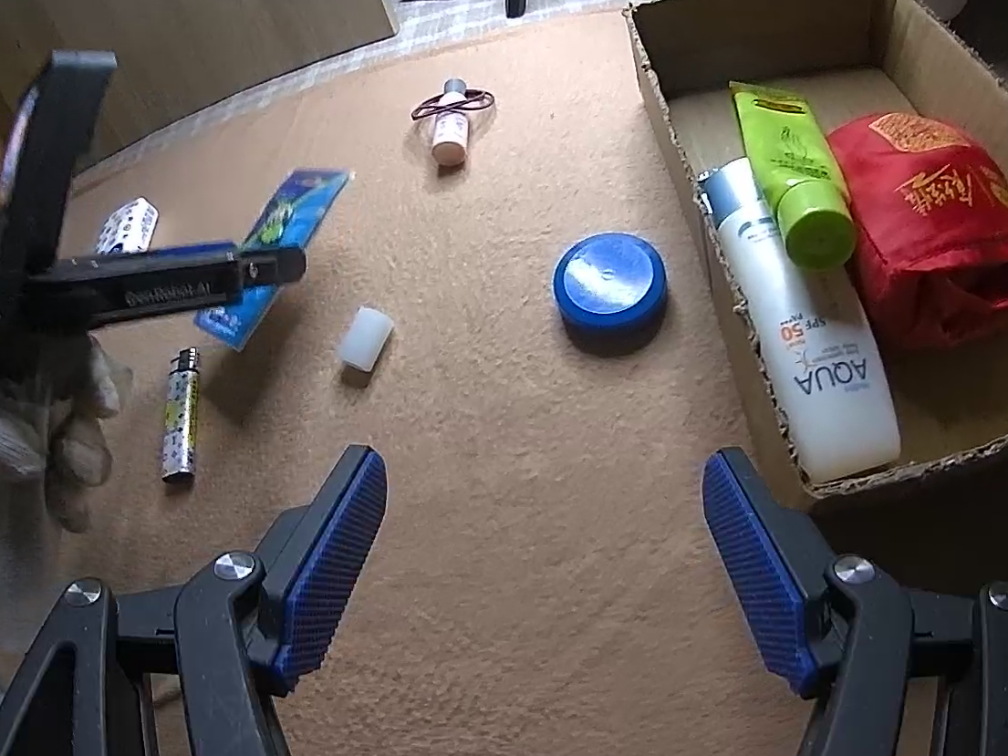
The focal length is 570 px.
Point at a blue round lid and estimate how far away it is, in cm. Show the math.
Pixel: (611, 283)
Endpoints: (603, 233), (618, 355)
Apparent size = √((618 - 603)² + (355 - 233)²) = 123 px
Actual size ≈ 5.6 cm
Distance from the camera = focal length × actual size / apparent size = 570 × 5.6 / 123 = 26.0 cm
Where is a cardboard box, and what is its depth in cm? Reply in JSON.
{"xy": [976, 460], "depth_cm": 12.4}
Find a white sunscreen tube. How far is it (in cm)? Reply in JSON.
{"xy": [812, 351], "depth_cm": 18.1}
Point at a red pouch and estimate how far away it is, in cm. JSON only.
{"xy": [940, 223], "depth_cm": 17.2}
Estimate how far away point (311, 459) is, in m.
0.248
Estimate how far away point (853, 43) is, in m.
0.281
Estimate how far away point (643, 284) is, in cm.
23.8
